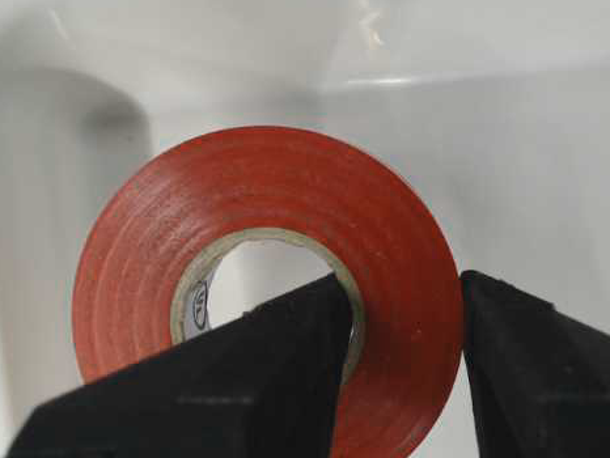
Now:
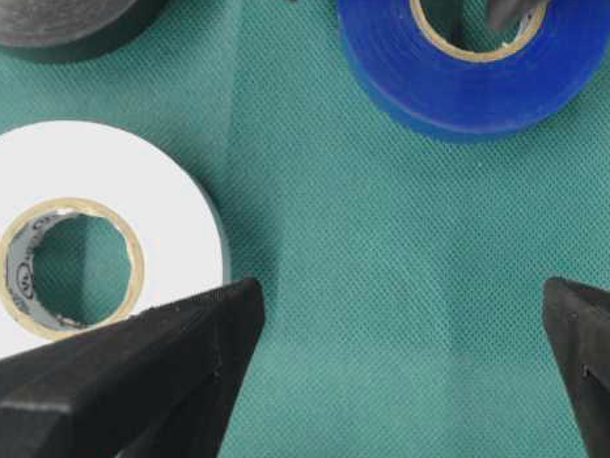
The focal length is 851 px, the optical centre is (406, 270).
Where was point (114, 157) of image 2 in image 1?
out of view
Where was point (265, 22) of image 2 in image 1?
out of view
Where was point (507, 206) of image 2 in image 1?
out of view
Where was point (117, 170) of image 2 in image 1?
out of view
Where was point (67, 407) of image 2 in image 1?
on the gripper
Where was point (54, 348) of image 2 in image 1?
on the gripper
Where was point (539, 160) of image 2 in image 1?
out of view
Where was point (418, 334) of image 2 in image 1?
out of view
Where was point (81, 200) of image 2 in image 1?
out of view
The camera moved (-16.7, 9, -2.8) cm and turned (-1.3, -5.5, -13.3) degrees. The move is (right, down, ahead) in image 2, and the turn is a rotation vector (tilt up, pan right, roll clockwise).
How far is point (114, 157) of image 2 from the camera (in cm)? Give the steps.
Same point in image 1: out of view, so can't triangulate
Estimated depth: about 21.4 cm
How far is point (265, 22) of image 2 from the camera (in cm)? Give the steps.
Same point in image 1: out of view, so can't triangulate
Estimated depth: about 23.5 cm
